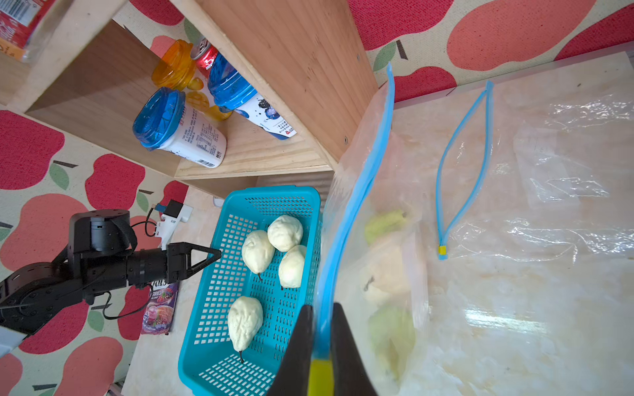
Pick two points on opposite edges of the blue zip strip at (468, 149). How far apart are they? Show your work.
Actual size ≈ 29.9 cm
Opposite edges: (438, 241), (491, 82)
Apparent size = √((491 − 438)² + (241 − 82)²) = 168 px
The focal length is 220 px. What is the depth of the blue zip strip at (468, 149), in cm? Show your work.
Depth = focal length × actual size / apparent size = 220 × 29.9 / 168 = 39.2 cm
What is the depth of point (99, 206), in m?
0.670
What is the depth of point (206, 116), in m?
0.426
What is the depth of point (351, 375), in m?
0.061
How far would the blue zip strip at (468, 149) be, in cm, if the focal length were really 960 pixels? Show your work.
Depth = focal length × actual size / apparent size = 960 × 29.9 / 168 = 170.9 cm
